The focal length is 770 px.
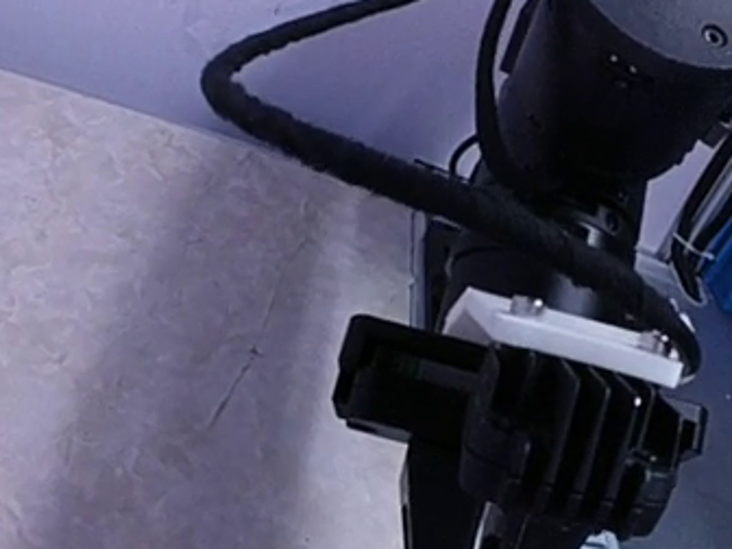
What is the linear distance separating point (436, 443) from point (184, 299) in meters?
0.29

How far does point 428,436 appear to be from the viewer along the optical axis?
19.3cm

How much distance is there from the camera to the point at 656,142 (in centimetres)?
18.6

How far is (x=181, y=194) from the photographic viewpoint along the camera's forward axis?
0.55 meters

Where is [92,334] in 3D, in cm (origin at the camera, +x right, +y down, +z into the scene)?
(-15.1, 3.2, 40.7)

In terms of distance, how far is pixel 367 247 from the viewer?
575mm

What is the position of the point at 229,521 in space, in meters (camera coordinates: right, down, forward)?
(-0.065, 0.114, 0.343)

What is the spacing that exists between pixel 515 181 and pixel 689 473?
1.179ft

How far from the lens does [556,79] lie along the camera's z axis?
0.607 ft

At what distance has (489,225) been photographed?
0.382 feet

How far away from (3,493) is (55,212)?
0.729 ft

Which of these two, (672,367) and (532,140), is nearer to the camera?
(672,367)

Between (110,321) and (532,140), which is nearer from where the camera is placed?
(532,140)

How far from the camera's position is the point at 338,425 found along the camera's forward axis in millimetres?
418

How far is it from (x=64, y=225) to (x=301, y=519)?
248 mm

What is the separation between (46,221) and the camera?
46.9 centimetres

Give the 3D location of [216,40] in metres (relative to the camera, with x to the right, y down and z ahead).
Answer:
(-0.137, -0.211, 0.668)

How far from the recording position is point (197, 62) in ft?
2.24

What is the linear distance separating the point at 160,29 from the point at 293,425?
0.43m

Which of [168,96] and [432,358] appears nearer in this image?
[432,358]

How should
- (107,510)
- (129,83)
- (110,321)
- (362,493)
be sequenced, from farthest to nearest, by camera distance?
(129,83) > (110,321) > (362,493) > (107,510)

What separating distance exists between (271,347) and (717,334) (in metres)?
0.44

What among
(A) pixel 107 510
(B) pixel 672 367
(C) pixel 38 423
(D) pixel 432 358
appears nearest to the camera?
(B) pixel 672 367
